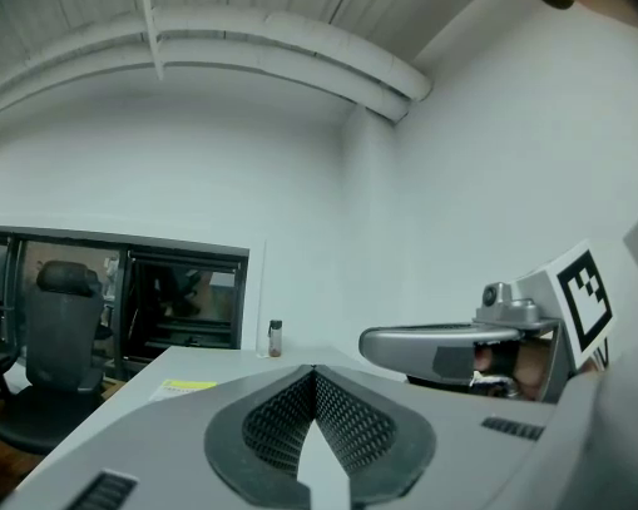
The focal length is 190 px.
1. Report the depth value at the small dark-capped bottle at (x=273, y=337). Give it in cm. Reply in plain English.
Seen from the camera, the small dark-capped bottle at (x=273, y=337) lies at a depth of 92.9 cm.
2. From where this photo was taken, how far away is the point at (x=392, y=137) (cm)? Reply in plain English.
Measured from the camera, the point at (x=392, y=137) is 125.2 cm away.
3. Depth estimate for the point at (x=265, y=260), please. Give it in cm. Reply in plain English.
The estimated depth of the point at (x=265, y=260) from the camera is 112.8 cm.
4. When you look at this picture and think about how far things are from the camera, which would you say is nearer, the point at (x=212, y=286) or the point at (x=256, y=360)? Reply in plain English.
Looking at the point at (x=212, y=286) and the point at (x=256, y=360), the camera sits closer to the point at (x=256, y=360).
